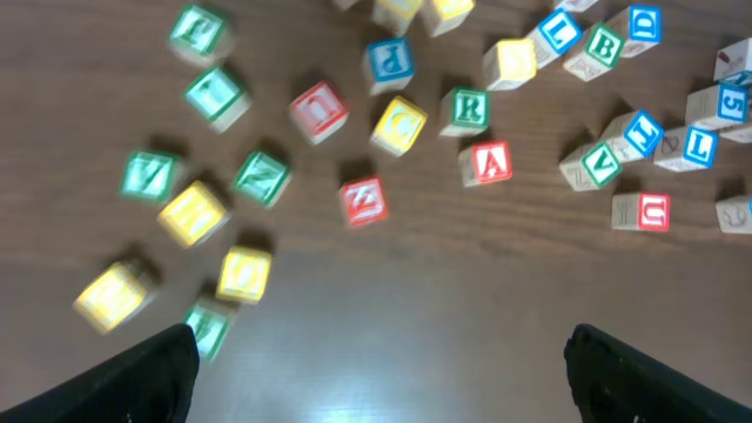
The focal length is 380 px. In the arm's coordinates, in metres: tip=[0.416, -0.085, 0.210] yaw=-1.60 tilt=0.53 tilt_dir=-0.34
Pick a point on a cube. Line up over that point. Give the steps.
Cube: at (192, 217)
Spot straight below the gripper: (329, 265)
Offset right in the image ≈ -0.097 m
Offset up in the image ≈ 0.035 m
Image right, in the arm's axes = (cos(yaw), sin(yaw)) = (cos(-1.60), sin(-1.60)) = (-0.029, -1.000)
Image up, in the arm's axes = (-sin(yaw), cos(yaw)) = (1.000, -0.029)
Move = offset right × image right + offset up × image up = -0.097 × (-0.029, -1.000) + 0.035 × (1.000, -0.029) = (0.038, 0.096) m
Goal = tip + move = (0.416, -0.085) + (0.038, 0.096) = (0.454, 0.011) m
Length of the move = √(0.038² + 0.096²) = 0.103 m
Lined up before the move (within 0.02 m)? 0.103 ≥ 0.02, so no
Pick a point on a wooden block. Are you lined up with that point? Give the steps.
Wooden block: at (685, 152)
Spot straight below the gripper: (329, 265)
Offset right in the image ≈ 0.298 m
Offset up in the image ≈ 0.098 m
Image right, in the arm's axes = (cos(yaw), sin(yaw)) = (cos(-1.60), sin(-1.60)) = (-0.029, -1.000)
Image up, in the arm's axes = (-sin(yaw), cos(yaw)) = (1.000, -0.029)
Move = offset right × image right + offset up × image up = 0.298 × (-0.029, -1.000) + 0.098 × (1.000, -0.029) = (0.089, -0.301) m
Goal = tip + move = (0.416, -0.085) + (0.089, -0.301) = (0.505, -0.386) m
Length of the move = √(0.089² + (-0.301)²) = 0.314 m
Lined up (within 0.02 m)? 0.314 ≥ 0.02, so no
